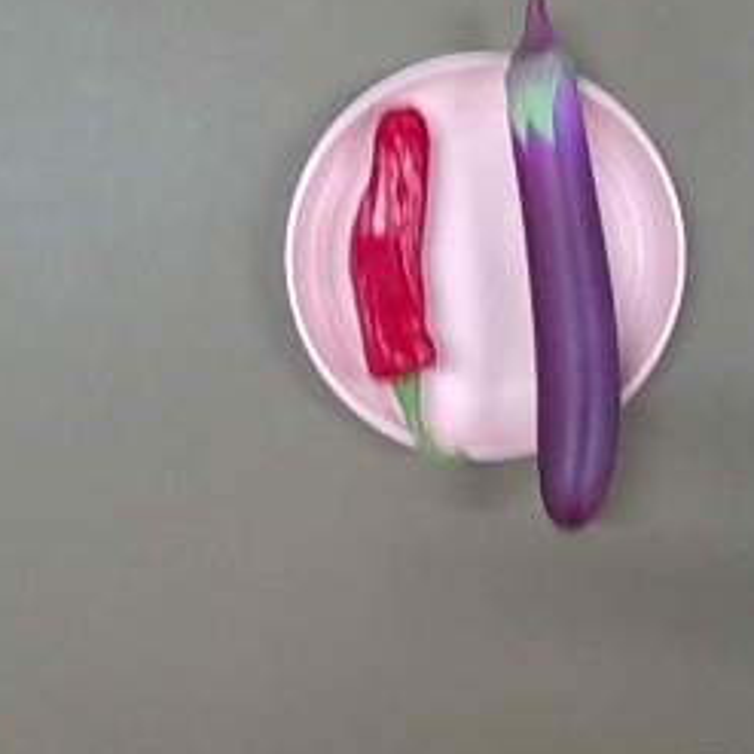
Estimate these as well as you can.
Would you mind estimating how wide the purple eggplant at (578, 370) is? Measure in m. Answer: I'd put it at 0.035 m.
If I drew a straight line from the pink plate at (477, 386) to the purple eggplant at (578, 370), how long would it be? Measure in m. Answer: Estimated: 0.079 m.
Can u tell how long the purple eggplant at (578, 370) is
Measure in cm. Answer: That's around 24.5 cm.
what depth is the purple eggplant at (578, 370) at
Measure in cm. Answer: Approximately 54.7 cm.
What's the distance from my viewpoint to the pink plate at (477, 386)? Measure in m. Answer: Maybe 0.613 m.
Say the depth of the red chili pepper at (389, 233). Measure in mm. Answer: Maybe 579 mm.
